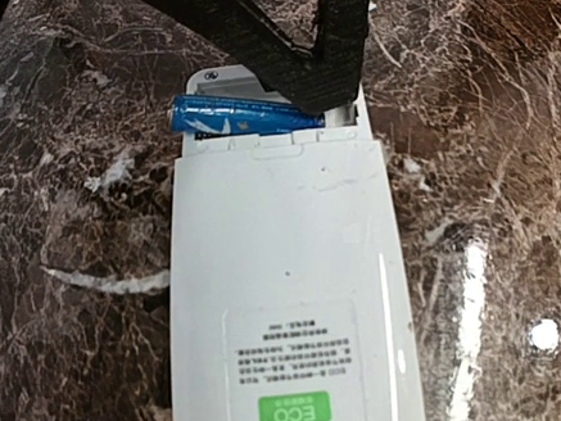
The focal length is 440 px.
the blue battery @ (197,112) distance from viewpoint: 0.11 metres
